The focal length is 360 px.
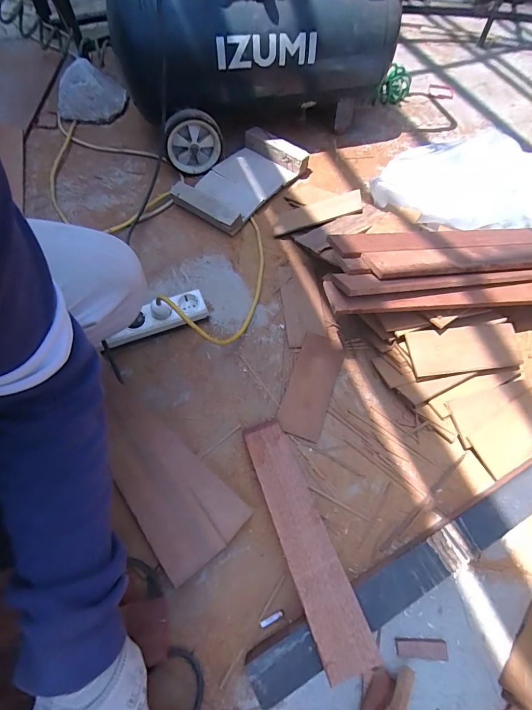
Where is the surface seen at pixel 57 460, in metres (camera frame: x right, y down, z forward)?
(-0.168, 0.085, 0.293)

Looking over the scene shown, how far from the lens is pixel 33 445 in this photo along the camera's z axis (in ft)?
0.950

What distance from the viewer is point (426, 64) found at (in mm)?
1288

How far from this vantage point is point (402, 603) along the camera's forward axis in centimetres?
45.0

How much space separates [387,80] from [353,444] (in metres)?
1.129

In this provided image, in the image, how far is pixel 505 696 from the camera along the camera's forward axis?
45.3 cm

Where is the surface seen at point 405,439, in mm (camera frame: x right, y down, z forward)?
(237, 144, 615)

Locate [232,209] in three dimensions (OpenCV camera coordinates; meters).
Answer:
(-0.074, -0.325, 0.814)

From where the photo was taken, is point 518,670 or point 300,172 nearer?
point 518,670

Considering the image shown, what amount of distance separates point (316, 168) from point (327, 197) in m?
0.160

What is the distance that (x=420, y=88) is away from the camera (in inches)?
47.89

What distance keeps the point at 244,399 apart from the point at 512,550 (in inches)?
18.44

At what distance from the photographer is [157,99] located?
82.8 centimetres

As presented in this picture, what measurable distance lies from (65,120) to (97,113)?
10.0 cm

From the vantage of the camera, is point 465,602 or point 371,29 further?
point 371,29

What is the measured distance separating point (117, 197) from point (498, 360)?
902 millimetres

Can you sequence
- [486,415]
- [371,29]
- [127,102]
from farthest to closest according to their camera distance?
[127,102]
[371,29]
[486,415]

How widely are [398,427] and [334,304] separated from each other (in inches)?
9.63

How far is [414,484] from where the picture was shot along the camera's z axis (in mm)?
581

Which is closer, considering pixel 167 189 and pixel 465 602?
pixel 465 602

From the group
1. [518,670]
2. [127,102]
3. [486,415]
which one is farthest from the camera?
[127,102]

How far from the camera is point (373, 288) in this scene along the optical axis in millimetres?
553

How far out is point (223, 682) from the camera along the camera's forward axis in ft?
1.500
